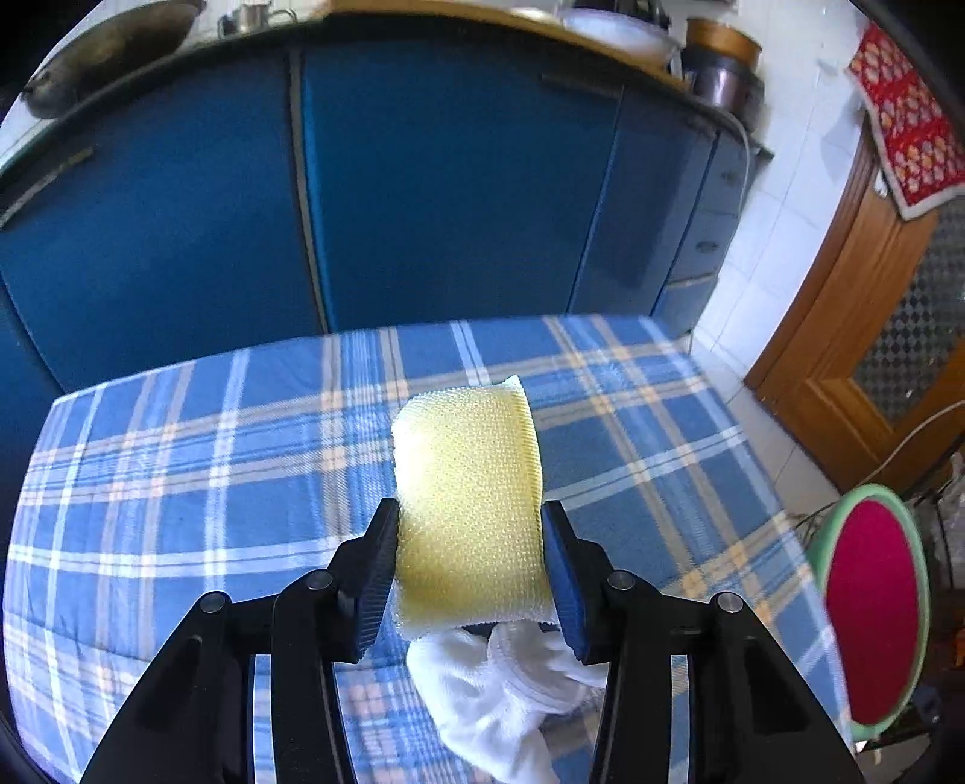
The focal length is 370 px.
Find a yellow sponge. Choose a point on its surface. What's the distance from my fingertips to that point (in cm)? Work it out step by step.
Where the fingertips would meet: pixel (474, 509), depth ≈ 13.1 cm
Yellow sponge: pixel (468, 501), depth ≈ 11.1 cm
Ahead = object depth - fingertip depth = 11.1 - 13.1 = -2.0 cm
Right of the fingertips ≈ -0.2 cm
Down from the fingertips ≈ -0.8 cm
Distance = √(ahead² + right² + down²) = √((-2.0)² + (-0.2)² + (-0.8)²) = 2.2 cm
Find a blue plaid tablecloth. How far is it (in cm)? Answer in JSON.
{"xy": [181, 483], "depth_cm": 15.5}
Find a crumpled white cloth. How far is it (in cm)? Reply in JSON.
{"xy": [501, 682], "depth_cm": 9.0}
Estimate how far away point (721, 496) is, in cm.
17.4
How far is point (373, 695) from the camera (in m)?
0.109
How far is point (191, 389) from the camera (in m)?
0.195
